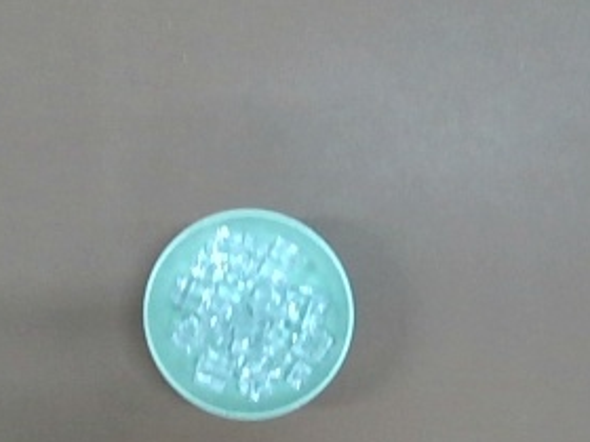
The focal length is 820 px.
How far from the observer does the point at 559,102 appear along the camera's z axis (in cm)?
56.4

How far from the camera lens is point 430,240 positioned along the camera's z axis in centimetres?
56.8

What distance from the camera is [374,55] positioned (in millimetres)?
566

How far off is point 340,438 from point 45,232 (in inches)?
9.99

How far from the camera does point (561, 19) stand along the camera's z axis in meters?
0.562

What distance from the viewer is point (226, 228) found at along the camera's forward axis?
543mm

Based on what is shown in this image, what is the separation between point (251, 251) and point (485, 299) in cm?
16.7

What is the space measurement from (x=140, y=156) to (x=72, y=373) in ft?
0.528

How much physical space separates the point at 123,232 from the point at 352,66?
0.196 m

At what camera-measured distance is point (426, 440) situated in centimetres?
57.2

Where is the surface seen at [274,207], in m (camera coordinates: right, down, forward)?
(-0.014, -0.009, 0.570)

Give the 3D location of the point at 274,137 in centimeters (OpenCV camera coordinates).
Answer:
(-1.3, -5.6, 56.9)

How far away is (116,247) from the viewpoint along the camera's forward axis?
22.55 inches

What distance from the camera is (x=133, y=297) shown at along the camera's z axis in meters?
0.573

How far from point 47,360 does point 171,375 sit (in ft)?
0.356

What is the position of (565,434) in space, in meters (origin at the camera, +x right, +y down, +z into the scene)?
(0.194, 0.154, 0.570)

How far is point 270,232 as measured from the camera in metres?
0.548

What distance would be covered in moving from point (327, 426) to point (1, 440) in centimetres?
23.5
